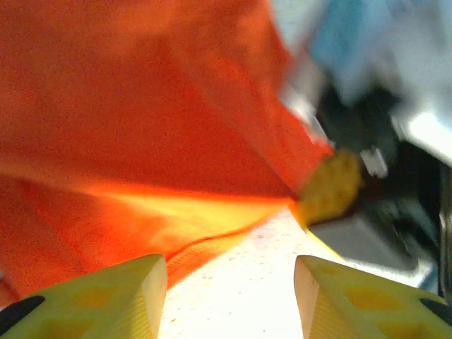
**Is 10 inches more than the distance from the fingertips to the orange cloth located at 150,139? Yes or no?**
yes

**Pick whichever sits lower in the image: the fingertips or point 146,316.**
point 146,316

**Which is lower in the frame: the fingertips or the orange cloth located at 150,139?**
the fingertips

